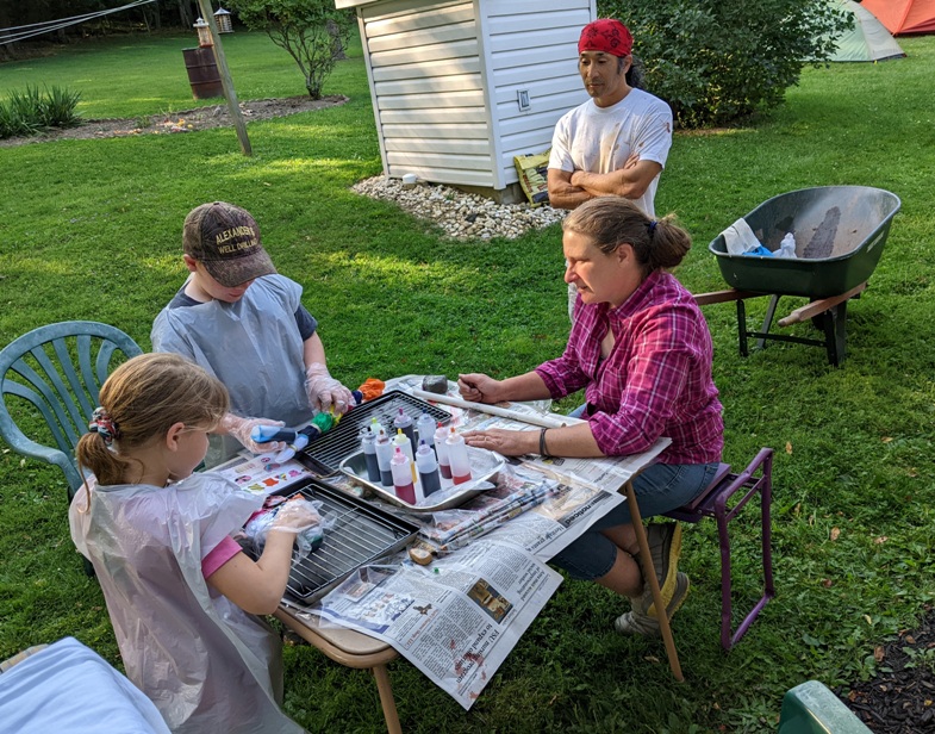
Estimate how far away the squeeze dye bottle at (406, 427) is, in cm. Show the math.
Edges: (399, 407), (414, 451)
Physical size ≈ 14.4 cm
Apparent size = √((414 - 399)² + (451 - 407)²) = 46 px
Focal length ≈ 730 px
Distance from the camera = focal length × physical size / apparent size = 730 × 14.4 / 46 = 228.5 cm
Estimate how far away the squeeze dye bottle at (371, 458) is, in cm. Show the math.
Edges: (366, 427), (373, 482)
Physical size ≈ 16.1 cm
Apparent size = √((373 - 366)² + (482 - 427)²) = 55 px
Distance from the camera = focal length × physical size / apparent size = 730 × 16.1 / 55 = 213.7 cm
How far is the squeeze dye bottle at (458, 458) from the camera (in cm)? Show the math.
Edges: (454, 432), (462, 483)
Physical size ≈ 14.7 cm
Apparent size = √((462 - 454)² + (483 - 432)²) = 52 px
Distance from the camera = focal length × physical size / apparent size = 730 × 14.7 / 52 = 206.4 cm
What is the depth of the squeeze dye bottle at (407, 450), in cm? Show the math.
Edges: (393, 436), (418, 479)
Physical size ≈ 14.1 cm
Apparent size = √((418 - 393)² + (479 - 436)²) = 50 px
Distance from the camera = focal length × physical size / apparent size = 730 × 14.1 / 50 = 205.9 cm
